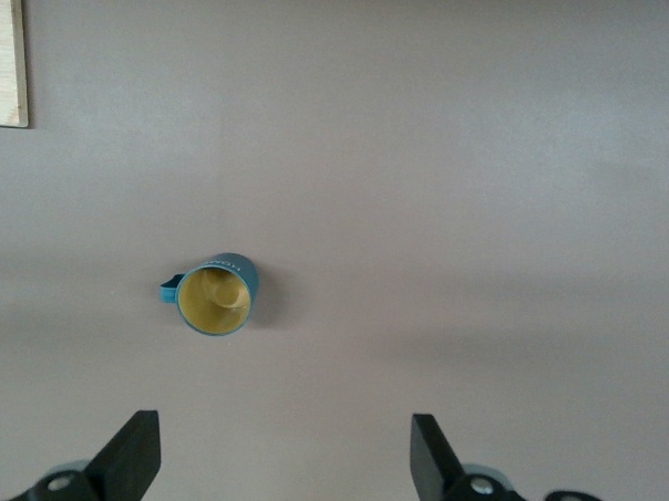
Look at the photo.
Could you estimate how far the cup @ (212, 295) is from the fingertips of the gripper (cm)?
around 42.0 cm
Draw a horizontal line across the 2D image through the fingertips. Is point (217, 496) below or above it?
below
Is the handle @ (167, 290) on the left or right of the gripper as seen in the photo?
left
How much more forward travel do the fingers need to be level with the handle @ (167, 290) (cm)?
around 31.9 cm
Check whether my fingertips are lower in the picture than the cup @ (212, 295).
yes
